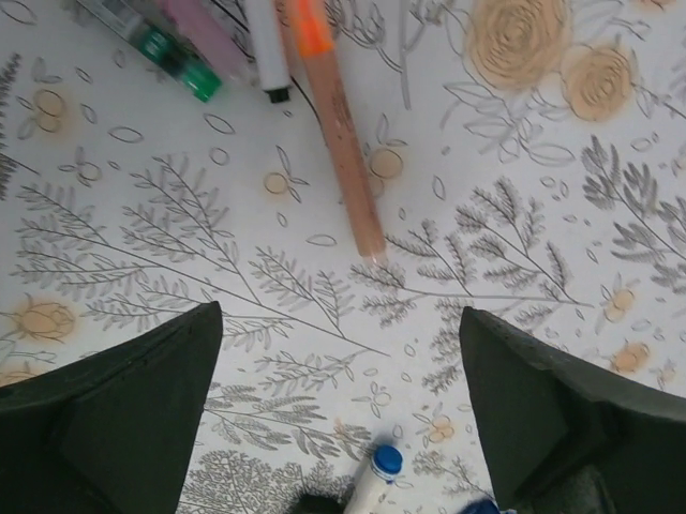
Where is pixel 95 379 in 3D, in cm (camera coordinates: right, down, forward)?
(-4.6, 2.3, 8.5)

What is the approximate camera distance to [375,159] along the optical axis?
6.94 inches

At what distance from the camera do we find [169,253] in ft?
0.583

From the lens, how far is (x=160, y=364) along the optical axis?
0.343 ft

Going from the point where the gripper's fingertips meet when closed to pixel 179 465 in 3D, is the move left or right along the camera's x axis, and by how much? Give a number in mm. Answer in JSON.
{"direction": "left", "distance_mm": 41}

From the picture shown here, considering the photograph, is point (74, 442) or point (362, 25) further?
point (362, 25)

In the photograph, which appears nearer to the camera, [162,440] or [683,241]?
[162,440]

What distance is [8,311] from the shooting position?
178 mm

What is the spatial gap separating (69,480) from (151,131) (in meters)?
0.121

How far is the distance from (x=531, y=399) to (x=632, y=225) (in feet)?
0.488

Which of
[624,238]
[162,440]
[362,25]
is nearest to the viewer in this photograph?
[162,440]

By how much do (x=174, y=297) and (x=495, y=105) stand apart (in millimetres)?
146

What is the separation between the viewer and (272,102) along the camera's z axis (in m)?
0.156

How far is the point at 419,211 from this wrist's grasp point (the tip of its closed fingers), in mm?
63

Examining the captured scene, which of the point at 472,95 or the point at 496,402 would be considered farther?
the point at 472,95

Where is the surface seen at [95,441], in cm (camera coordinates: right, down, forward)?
(-4.2, 3.2, 7.8)

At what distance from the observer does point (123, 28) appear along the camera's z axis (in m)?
0.140

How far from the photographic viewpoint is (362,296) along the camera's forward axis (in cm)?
19.8

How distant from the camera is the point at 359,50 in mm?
160

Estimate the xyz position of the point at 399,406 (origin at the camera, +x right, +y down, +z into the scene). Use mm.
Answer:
(28, 73, 225)

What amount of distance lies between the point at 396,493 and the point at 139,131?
21.9 cm

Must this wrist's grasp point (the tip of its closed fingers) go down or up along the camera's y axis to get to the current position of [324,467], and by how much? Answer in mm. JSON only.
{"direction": "down", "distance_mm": 88}

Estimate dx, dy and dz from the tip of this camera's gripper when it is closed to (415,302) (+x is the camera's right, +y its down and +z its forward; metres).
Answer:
(0.034, 0.000, 0.054)

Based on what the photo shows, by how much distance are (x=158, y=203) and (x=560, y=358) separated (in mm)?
141

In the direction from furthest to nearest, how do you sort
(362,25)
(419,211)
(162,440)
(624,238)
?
1. (624,238)
2. (419,211)
3. (362,25)
4. (162,440)

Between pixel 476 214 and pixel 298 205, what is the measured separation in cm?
7.4

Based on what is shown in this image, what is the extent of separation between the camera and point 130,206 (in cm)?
16.9
